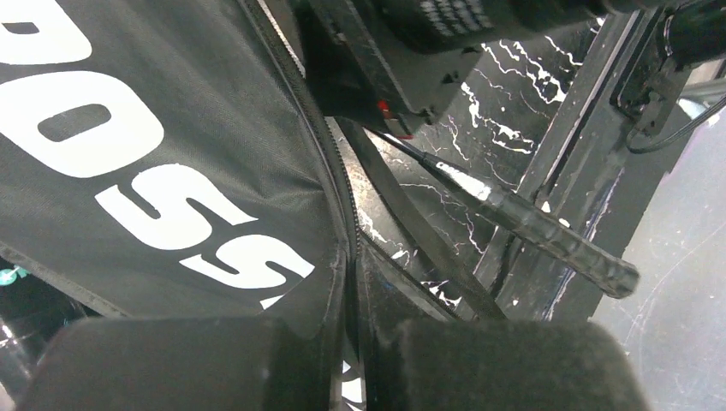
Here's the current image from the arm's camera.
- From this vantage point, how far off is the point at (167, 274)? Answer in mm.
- 257 millimeters.
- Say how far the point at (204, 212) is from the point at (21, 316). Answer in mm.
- 111 millimeters.
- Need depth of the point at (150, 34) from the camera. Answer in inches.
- 8.7 inches.
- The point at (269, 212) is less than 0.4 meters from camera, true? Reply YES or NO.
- YES.
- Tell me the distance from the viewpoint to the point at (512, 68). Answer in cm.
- 33.2 centimeters.
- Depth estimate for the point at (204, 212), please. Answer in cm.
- 25.8 centimeters.
